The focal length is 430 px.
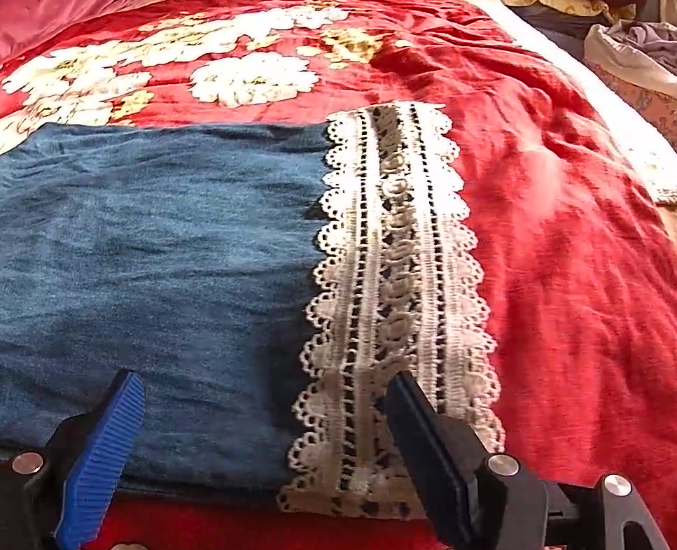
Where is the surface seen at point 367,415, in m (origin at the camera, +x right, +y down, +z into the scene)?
(0.011, 0.046, 0.136)

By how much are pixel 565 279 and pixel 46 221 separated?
26.7 cm

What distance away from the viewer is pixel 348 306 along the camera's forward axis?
6.39 inches

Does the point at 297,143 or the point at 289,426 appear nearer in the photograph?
the point at 289,426

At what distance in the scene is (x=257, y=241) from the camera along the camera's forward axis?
185 millimetres

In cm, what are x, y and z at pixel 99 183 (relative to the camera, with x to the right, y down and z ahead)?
(-13.1, -5.2, 20.9)

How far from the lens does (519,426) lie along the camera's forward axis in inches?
5.73

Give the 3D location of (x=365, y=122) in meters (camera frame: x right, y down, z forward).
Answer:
(0.017, -0.086, 0.234)

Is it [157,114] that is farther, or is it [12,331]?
[157,114]

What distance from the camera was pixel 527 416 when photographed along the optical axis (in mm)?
148

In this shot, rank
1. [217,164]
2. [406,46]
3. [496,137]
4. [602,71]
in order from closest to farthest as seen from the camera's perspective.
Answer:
[217,164] < [496,137] < [406,46] < [602,71]

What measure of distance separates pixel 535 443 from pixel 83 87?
17.88 inches

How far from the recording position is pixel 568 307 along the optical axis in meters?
0.18

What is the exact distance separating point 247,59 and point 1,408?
35.4cm

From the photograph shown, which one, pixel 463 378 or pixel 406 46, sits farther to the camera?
pixel 406 46

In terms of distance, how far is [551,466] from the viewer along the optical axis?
13.5 centimetres

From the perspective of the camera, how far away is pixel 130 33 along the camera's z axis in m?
0.48

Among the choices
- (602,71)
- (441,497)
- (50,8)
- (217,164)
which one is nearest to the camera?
(441,497)

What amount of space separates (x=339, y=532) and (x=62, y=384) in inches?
4.70

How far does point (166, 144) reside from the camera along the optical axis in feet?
0.77

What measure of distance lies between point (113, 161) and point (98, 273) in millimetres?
90

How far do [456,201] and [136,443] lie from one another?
169 mm

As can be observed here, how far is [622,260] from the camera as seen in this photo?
201 mm
